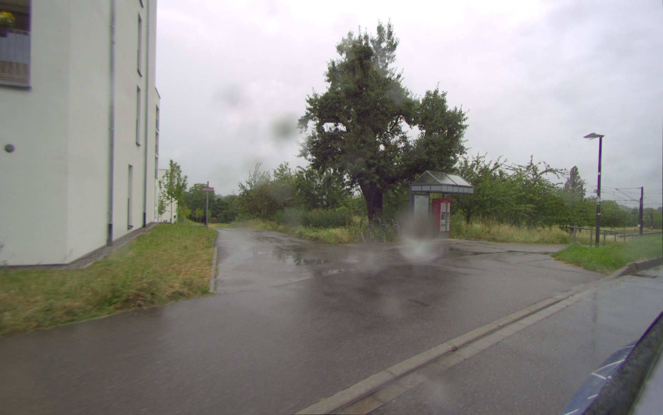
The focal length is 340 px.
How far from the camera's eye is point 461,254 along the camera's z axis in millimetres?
10439

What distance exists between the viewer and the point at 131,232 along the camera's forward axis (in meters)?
13.6

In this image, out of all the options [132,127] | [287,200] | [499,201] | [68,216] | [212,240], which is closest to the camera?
[68,216]

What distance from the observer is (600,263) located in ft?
27.9

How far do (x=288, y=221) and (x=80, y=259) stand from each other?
39.4ft

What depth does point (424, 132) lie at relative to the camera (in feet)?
51.5

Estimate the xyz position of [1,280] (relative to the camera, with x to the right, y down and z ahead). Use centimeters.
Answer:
(-543, 124, 572)

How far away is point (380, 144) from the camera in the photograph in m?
15.8

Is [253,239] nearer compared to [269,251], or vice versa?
[269,251]

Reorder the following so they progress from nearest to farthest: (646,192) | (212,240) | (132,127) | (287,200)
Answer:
1. (212,240)
2. (132,127)
3. (287,200)
4. (646,192)

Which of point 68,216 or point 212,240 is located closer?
point 68,216

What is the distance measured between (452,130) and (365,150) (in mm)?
4594

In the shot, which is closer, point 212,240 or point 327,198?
point 212,240

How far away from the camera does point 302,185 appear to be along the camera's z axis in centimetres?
2684

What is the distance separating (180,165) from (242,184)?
19.9m

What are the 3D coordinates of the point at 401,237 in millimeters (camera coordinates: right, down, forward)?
(3231, 1414, 14942)

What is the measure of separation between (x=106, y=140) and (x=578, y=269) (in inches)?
504

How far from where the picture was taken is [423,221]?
633 inches

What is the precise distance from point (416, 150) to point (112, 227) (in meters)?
12.9

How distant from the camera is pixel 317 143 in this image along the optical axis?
66.7 feet

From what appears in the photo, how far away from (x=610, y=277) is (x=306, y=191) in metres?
21.4

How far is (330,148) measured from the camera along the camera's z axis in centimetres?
1938

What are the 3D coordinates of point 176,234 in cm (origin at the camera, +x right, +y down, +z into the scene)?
(-568, 114, 1295)
